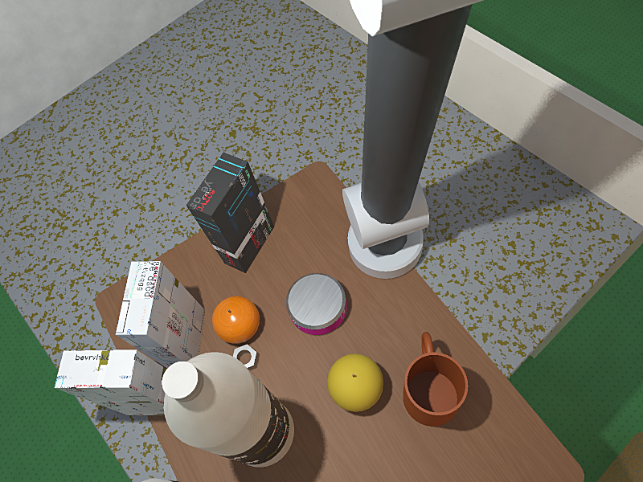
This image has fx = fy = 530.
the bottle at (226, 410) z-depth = 467 mm.
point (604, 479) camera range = 1224 mm.
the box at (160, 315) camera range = 636 mm.
